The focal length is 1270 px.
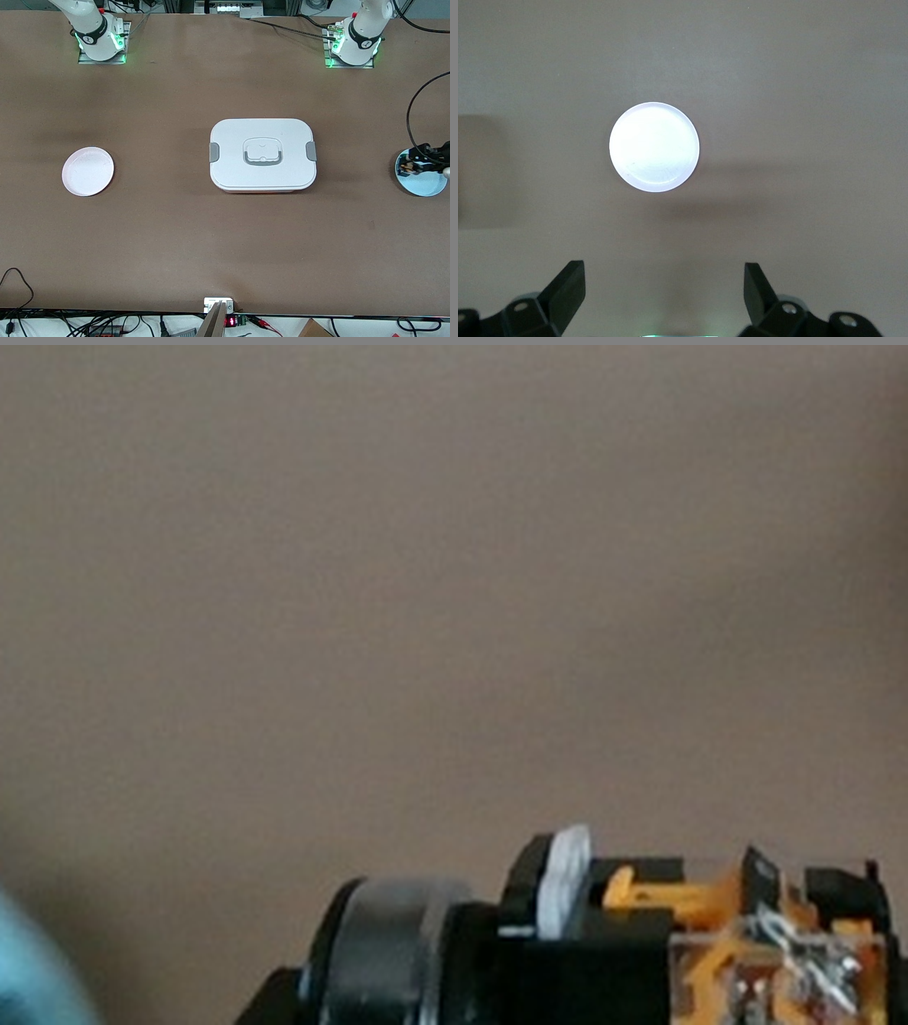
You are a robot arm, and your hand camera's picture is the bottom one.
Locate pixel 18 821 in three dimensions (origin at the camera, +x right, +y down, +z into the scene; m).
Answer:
(-0.100, 0.031, 0.325)

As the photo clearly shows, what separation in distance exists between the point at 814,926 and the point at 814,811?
25.3 centimetres

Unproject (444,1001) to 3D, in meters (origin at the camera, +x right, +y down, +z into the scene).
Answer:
(0.000, 0.034, 0.145)

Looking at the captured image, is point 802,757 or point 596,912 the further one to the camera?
point 802,757

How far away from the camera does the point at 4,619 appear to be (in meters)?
0.317

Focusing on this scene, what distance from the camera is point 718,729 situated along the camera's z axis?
1.222ft

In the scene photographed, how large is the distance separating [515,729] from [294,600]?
7.0 cm

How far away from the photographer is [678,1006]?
140mm

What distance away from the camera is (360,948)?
151 mm

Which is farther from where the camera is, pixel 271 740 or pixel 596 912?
pixel 271 740

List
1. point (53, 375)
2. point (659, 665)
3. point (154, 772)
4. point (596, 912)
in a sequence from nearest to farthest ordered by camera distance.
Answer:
point (596, 912)
point (53, 375)
point (154, 772)
point (659, 665)

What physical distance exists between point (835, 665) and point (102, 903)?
213 millimetres

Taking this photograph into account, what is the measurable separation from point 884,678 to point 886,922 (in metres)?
0.256

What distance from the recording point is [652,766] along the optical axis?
368 mm

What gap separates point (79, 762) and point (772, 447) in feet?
0.674

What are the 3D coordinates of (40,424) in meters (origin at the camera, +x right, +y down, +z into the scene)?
(-0.096, -0.062, 0.312)

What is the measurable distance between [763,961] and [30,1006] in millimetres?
227

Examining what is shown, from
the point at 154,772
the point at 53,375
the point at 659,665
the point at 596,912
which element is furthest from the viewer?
the point at 659,665

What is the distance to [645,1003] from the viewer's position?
141mm

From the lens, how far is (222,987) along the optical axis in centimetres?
34.5

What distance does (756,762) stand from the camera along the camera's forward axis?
1.239 feet

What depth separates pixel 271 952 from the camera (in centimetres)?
34.7
